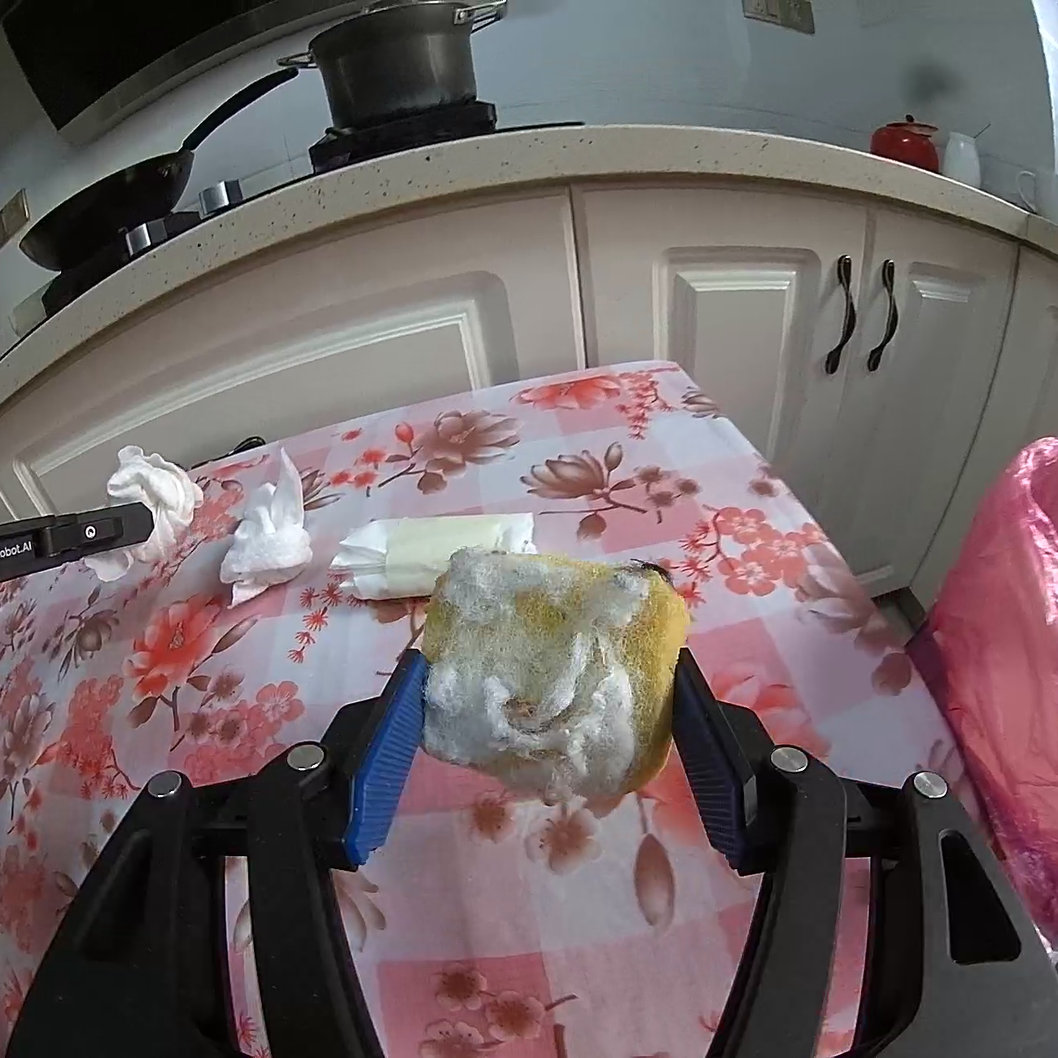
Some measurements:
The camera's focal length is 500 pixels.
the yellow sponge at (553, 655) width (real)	56 millimetres.
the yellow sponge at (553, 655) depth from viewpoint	109 millimetres.
